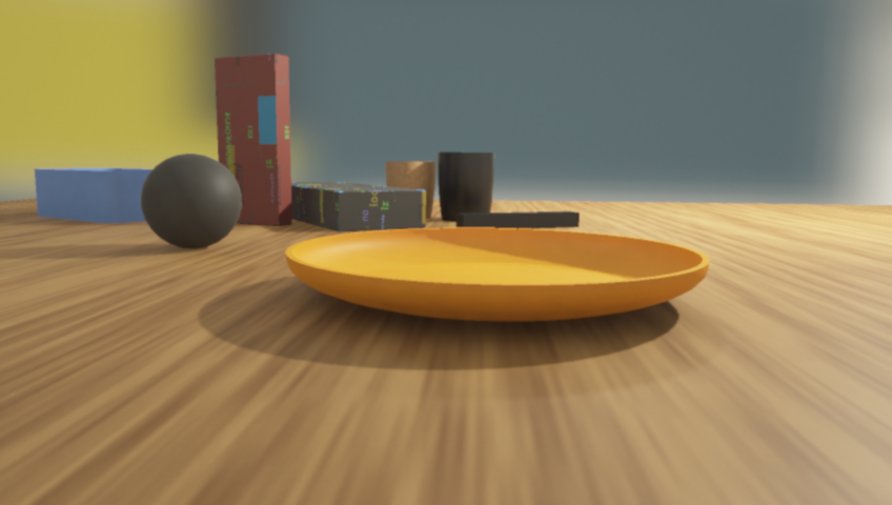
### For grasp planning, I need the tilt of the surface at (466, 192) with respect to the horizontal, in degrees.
86°.

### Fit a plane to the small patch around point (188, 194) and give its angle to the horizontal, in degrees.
78°.

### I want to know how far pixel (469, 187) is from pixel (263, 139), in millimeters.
177 mm.

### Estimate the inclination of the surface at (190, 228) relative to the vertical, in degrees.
30°.

